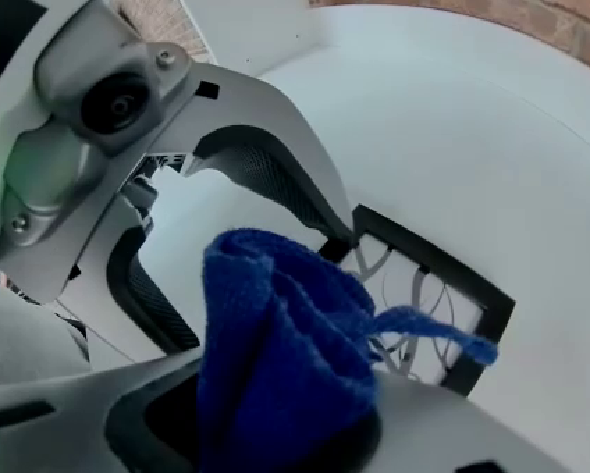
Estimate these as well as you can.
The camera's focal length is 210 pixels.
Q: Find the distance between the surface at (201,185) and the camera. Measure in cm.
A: roughly 21.2 cm
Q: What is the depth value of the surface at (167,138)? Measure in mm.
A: roughly 78 mm
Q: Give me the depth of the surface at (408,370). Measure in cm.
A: roughly 9.4 cm
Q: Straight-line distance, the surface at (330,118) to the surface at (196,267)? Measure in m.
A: roughly 0.209 m
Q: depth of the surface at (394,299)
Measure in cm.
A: roughly 11.3 cm
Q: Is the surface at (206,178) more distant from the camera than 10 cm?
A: yes
